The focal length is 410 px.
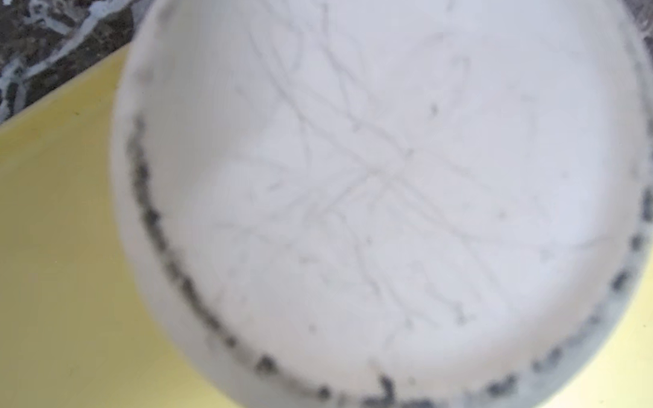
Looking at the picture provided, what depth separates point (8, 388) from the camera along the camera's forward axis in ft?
0.513

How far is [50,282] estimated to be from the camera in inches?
6.17

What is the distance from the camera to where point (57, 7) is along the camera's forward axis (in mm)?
166

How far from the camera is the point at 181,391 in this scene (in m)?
0.152

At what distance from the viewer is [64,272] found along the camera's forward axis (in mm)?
156

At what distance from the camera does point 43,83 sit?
16.5cm

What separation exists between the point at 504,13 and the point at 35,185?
0.172m

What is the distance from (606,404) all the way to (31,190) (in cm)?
22.3

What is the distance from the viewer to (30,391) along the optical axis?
156 millimetres

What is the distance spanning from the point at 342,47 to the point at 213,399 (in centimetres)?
13.6

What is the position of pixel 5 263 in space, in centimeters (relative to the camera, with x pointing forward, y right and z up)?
(15.8, -12.1, -2.1)

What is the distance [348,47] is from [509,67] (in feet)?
0.071

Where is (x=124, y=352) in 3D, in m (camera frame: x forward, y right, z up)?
(0.154, -0.075, -0.051)

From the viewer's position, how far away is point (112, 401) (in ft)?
0.503

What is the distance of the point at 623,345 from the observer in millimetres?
140

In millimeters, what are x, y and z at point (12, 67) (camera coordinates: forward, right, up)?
(167, -125, 51)
